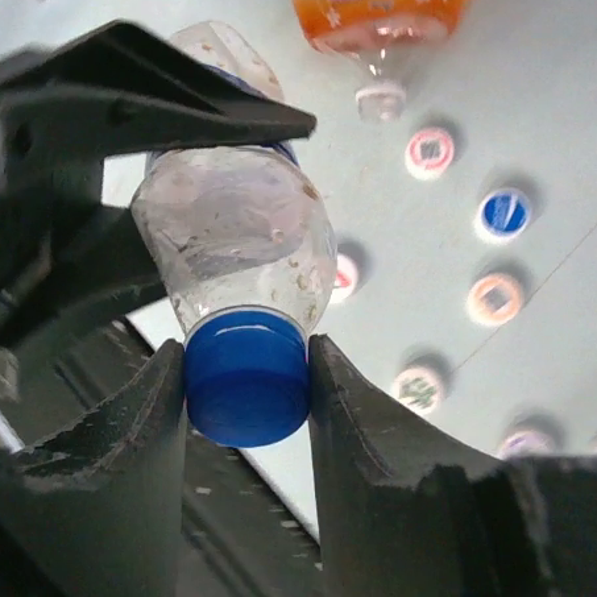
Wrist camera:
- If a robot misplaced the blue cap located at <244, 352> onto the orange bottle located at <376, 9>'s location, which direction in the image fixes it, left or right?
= left
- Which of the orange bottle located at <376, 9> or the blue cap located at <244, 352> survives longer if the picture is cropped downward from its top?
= the blue cap
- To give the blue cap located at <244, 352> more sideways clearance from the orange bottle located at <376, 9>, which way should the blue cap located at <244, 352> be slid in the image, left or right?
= left
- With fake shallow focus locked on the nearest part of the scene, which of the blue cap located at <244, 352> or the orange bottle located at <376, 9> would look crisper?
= the blue cap
